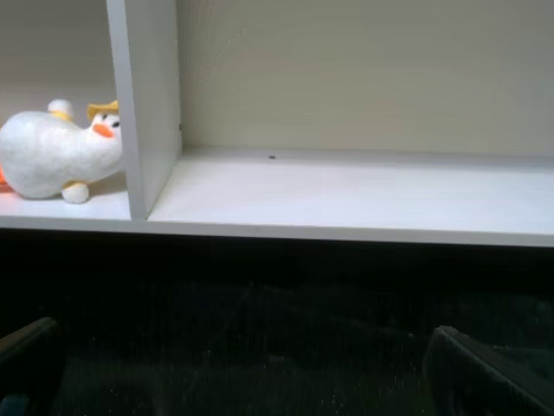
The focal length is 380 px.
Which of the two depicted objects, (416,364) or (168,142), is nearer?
(416,364)

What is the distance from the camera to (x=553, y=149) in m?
0.494

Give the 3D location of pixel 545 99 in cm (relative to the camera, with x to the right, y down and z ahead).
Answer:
(31.0, -12.6, 46.7)

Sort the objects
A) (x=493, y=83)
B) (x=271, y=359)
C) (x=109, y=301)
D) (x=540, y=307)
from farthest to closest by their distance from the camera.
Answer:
(x=493, y=83), (x=540, y=307), (x=109, y=301), (x=271, y=359)

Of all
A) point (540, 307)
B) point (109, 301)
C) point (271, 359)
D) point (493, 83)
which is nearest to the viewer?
point (271, 359)

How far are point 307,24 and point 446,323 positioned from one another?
33.1cm

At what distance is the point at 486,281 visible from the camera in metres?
0.398

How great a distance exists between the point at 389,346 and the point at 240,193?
0.184 m

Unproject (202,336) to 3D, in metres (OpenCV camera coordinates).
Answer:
(-0.063, 0.107, 0.313)

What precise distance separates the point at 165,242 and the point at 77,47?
234 mm

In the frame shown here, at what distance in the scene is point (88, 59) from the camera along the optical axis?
1.317ft

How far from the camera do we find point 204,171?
0.405 meters

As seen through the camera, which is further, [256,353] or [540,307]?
[540,307]

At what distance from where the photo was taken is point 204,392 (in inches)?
10.53

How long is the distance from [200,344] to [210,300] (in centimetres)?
5.3

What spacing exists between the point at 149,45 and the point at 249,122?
181 mm

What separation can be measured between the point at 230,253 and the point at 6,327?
0.219 metres

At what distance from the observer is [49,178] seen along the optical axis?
1.010ft

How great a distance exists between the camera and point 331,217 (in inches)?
12.92

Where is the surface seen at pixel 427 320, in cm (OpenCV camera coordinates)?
(13.3, 9.9, 34.6)

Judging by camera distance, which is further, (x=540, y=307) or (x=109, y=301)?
(x=540, y=307)

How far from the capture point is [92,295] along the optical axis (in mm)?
348

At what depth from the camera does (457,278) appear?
0.402 metres
